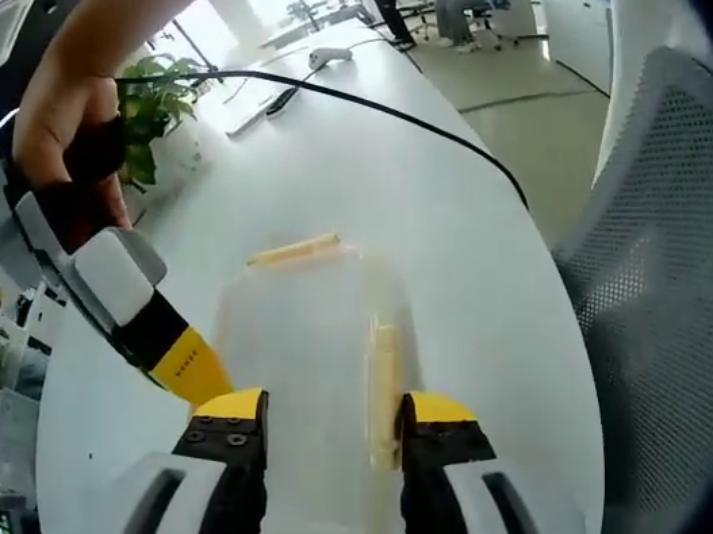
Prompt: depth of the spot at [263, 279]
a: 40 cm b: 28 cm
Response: b

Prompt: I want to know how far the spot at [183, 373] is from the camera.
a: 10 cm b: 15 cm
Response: a

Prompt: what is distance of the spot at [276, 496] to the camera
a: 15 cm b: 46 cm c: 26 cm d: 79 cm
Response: a

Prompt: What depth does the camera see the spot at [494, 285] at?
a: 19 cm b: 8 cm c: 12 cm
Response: a

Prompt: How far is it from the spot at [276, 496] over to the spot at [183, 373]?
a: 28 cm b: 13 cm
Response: b

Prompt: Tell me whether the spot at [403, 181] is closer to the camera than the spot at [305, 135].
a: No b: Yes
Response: b

